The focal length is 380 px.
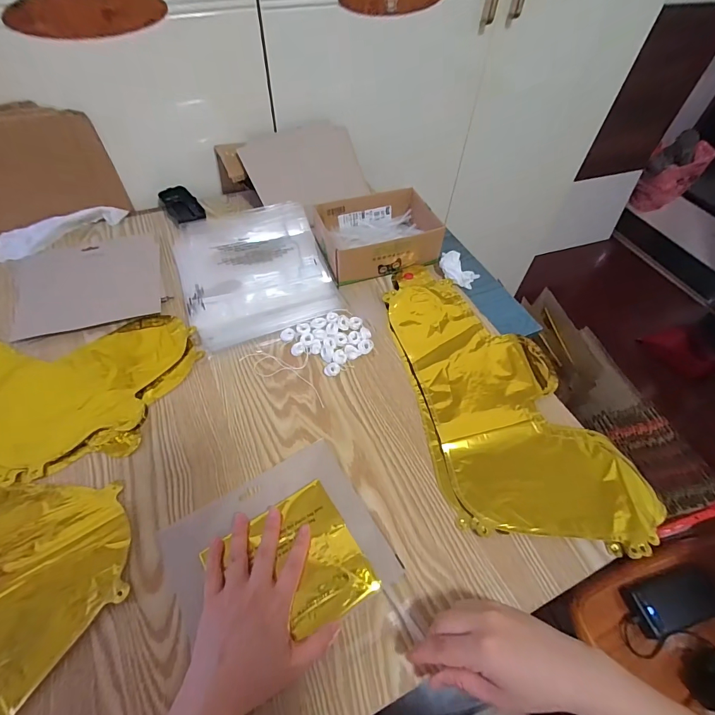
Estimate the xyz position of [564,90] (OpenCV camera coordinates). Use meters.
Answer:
(0.634, -0.820, 1.153)

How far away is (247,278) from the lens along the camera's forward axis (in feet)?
1.96

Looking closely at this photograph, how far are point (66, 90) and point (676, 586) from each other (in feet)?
4.70

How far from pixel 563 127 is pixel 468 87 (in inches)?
22.65

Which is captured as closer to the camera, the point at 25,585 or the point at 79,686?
the point at 79,686

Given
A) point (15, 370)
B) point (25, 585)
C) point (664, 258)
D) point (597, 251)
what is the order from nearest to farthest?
point (25, 585) → point (15, 370) → point (664, 258) → point (597, 251)

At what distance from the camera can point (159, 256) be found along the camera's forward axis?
62.5 cm

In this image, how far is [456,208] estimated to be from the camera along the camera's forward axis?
62.29 inches

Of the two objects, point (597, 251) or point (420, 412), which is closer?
point (420, 412)

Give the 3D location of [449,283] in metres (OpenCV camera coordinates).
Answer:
(0.148, -0.120, 0.606)

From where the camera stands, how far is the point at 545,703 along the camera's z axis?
0.892 ft

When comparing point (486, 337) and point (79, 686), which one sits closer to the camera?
point (79, 686)

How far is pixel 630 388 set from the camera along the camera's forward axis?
2.601 feet

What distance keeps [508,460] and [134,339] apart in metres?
0.52

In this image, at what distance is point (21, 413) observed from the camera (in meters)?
0.46

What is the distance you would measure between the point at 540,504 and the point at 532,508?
11mm

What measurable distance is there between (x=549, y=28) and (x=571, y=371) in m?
1.10

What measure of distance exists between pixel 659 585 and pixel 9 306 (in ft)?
3.80

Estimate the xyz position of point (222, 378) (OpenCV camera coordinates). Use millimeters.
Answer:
(-179, 27, 497)

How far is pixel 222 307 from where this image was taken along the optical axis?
1.836 feet

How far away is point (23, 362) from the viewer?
1.651 ft

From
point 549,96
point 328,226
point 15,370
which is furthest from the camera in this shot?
point 549,96

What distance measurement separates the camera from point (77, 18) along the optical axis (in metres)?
0.51
